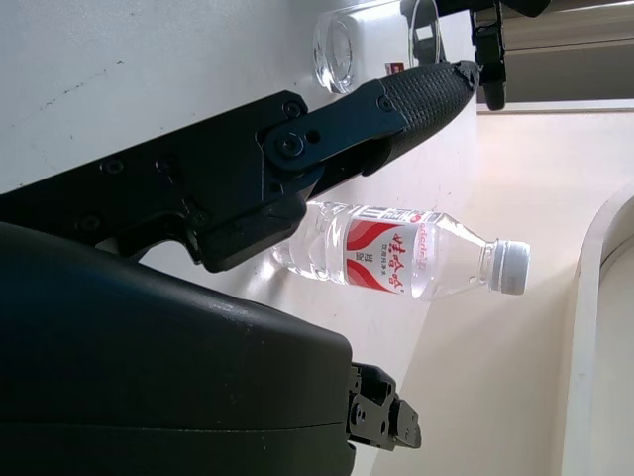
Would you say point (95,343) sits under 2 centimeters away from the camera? no
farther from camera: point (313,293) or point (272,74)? point (313,293)
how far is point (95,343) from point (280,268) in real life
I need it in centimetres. 27.4
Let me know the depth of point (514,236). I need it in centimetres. 91.2
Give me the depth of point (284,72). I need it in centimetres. 29.5
